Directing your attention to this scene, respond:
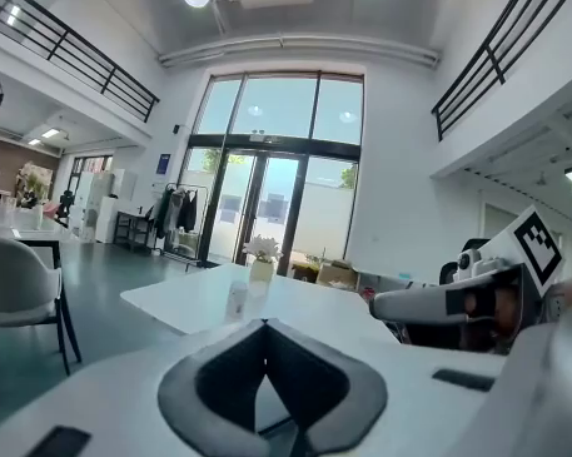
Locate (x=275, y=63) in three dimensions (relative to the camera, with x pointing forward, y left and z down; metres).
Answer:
(3.311, 0.115, -3.562)

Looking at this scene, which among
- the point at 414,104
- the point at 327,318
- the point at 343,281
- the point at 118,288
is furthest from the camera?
the point at 414,104

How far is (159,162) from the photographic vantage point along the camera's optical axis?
337.9 centimetres

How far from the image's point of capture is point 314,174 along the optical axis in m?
3.318

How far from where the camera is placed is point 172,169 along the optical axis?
3315mm

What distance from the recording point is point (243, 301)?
432mm

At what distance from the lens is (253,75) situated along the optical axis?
3626 mm

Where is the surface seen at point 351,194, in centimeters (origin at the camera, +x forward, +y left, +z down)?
(319.5, -112.3, -57.6)

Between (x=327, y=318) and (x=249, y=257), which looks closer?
(x=327, y=318)

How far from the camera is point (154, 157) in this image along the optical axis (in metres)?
3.411

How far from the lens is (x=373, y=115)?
2960 mm

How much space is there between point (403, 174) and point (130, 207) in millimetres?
5328

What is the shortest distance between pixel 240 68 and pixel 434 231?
199.54 inches

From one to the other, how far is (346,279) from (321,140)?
7.904 feet

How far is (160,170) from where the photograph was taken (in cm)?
334.9

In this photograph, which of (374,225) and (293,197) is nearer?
(374,225)

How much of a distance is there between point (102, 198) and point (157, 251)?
1.898 metres

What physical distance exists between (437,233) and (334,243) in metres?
1.693

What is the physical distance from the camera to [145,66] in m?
2.903

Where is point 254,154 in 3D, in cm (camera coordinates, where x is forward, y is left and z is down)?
(345.7, 58.1, -142.6)

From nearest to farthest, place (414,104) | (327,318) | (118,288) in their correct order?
(327,318) → (118,288) → (414,104)

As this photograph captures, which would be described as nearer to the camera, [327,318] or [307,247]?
[327,318]

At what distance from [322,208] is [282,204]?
0.697 meters
